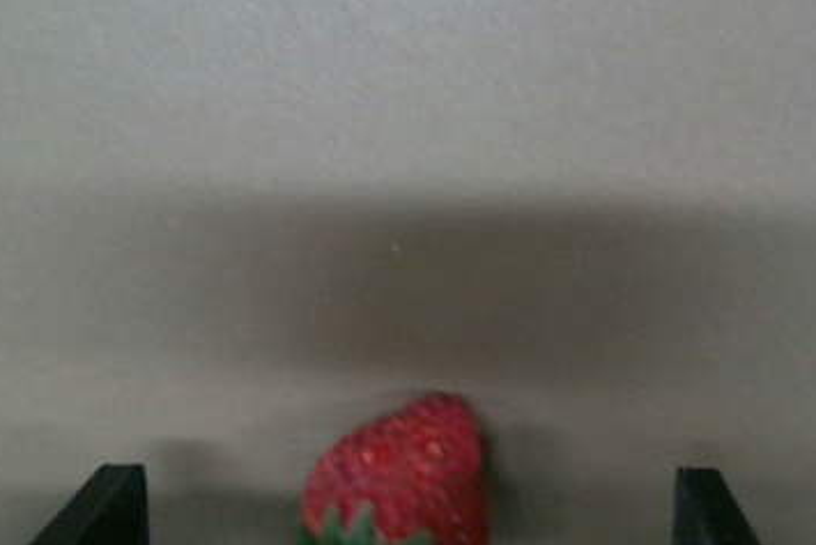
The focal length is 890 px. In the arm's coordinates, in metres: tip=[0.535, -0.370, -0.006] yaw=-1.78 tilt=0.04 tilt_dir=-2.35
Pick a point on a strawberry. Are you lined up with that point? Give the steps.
Strawberry: pixel (394, 536)
Where the gripper would land: (413, 487)
Offset right in the image ~ -0.003 m
Offset up in the image ~ 0.003 m
Image right, in the arm's axes = (cos(yaw), sin(yaw)) = (cos(-1.78), sin(-1.78)) = (-0.208, -0.978)
Image up, in the arm's axes = (-sin(yaw), cos(yaw)) = (0.978, -0.208)
Move = offset right * image right + offset up * image up = -0.003 * (-0.208, -0.978) + 0.003 * (0.978, -0.208) = (0.004, 0.002) m
New position = tip + move = (0.535, -0.370) + (0.004, 0.002) = (0.539, -0.368) m
Length of the move = sqrt(0.004**2 + 0.002**2) = 0.004 m
Lined up (within 0.02 m)? 0.004 < 0.02, so yes
